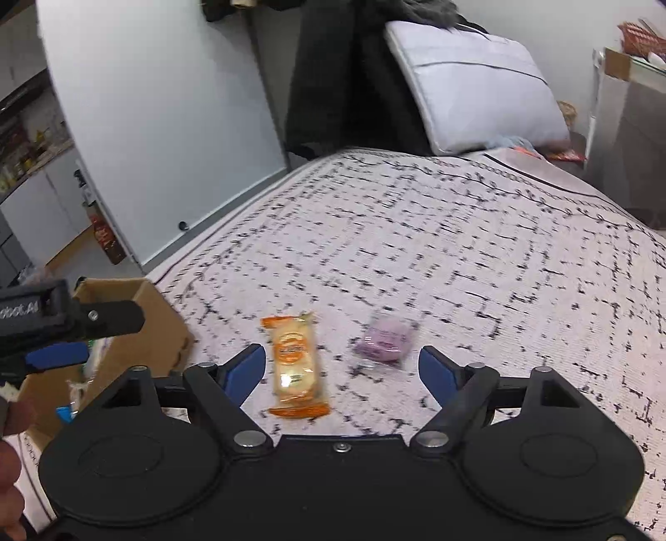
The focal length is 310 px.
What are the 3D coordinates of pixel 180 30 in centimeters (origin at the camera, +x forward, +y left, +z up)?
(86.6, 68.3, 102.6)

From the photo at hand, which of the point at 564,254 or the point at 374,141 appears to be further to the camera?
the point at 374,141

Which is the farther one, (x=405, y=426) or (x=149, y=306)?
(x=149, y=306)

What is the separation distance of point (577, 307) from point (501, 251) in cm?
10.6

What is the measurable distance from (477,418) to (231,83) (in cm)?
153.0

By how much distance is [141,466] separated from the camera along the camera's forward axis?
40 millimetres

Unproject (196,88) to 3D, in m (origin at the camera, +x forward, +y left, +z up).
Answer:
(1.063, 0.633, 0.805)

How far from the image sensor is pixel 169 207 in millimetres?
1200

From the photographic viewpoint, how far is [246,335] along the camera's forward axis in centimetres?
29.6

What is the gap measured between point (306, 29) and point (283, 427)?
639 mm

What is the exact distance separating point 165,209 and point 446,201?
1236 millimetres

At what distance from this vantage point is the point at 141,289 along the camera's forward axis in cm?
23.9

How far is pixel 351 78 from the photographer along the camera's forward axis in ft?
1.486

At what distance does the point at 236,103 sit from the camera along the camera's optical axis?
123.2 centimetres

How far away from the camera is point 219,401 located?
2.74 inches

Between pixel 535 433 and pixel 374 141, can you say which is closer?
pixel 535 433

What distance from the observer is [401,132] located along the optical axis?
1.543 feet

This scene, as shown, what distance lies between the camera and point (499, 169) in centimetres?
37.7

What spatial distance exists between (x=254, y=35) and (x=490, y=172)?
1.358 m

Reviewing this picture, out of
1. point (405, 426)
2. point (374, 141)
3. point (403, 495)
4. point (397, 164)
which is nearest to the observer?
point (403, 495)

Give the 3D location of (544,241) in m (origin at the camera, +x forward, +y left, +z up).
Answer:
(0.288, -0.222, 0.035)

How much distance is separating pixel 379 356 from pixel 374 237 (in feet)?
0.535

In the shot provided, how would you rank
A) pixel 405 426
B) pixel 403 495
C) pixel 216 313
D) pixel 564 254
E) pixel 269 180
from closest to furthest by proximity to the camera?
pixel 403 495, pixel 405 426, pixel 564 254, pixel 216 313, pixel 269 180
